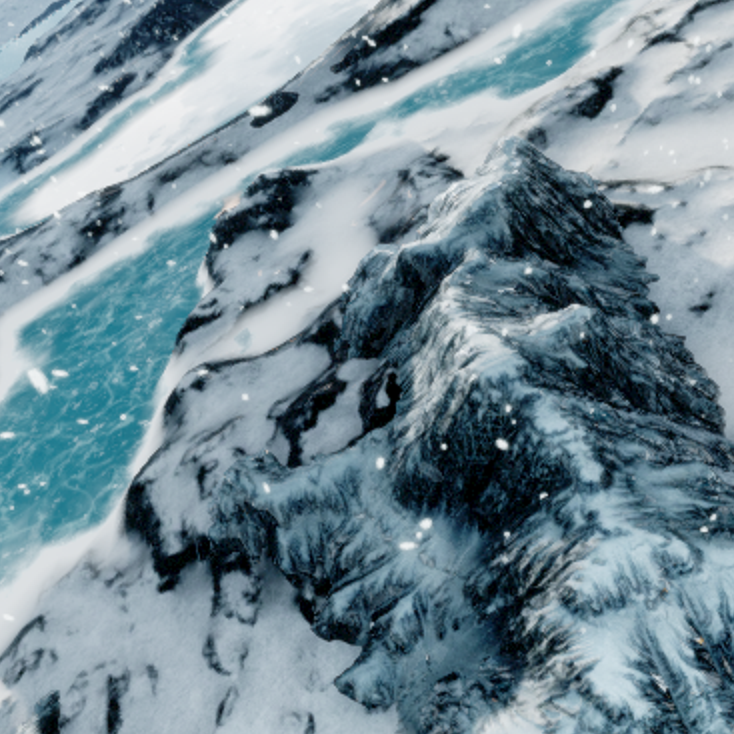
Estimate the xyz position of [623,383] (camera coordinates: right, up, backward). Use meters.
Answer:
(1.31, -0.11, -3.57)

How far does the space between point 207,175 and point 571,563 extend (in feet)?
29.7

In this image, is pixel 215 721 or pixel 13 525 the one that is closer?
pixel 215 721

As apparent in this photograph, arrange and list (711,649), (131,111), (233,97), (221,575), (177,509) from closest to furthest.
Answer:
(711,649) < (221,575) < (177,509) < (233,97) < (131,111)

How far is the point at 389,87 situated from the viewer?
977 centimetres

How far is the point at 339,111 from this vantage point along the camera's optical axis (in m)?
10.0

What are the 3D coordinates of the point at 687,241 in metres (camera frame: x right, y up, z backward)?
(2.18, 0.83, -4.95)

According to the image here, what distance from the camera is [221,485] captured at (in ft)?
13.8

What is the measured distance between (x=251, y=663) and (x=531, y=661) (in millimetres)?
1732

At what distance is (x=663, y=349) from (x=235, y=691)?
10.8ft

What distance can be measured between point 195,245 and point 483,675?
25.2 feet

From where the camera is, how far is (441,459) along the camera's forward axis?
11.4ft

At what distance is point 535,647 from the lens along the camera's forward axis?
2811mm

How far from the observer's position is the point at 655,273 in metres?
4.84

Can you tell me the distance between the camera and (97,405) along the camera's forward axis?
733 cm

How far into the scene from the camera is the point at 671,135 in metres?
6.21

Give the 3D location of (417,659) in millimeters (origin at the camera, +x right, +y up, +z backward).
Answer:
(259, -1559, -3301)

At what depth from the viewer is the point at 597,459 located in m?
2.93

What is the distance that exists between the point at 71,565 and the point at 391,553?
315cm

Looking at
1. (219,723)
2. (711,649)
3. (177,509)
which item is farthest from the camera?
(177,509)

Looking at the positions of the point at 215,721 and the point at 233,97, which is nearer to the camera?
the point at 215,721

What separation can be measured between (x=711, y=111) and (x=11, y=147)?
17609 mm

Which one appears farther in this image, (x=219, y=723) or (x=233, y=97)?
(x=233, y=97)
